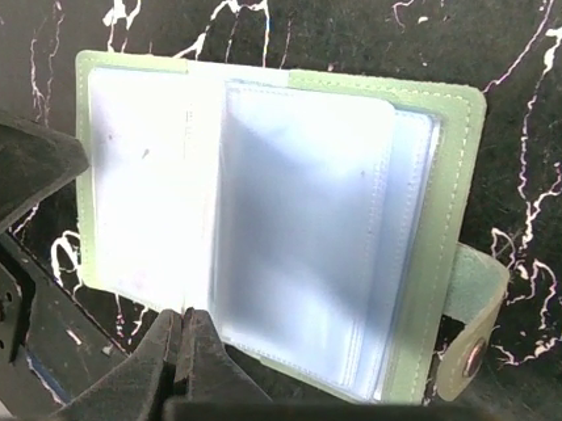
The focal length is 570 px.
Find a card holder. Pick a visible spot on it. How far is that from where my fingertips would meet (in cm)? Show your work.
Where the fingertips would meet: pixel (182, 322), depth ≈ 14.9 cm
Card holder: pixel (267, 184), depth ≈ 17.3 cm
Forward = object depth − fingertip depth = 17.3 − 14.9 = 2.4 cm
Right of the fingertips ≈ 2.4 cm
Down from the fingertips ≈ -3.9 cm
Distance = √(forward² + right² + down²) = √(2.4² + 2.4² + (-3.9)²) = 5.2 cm
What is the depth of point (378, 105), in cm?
15.0
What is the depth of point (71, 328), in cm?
30.9
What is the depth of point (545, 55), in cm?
13.5
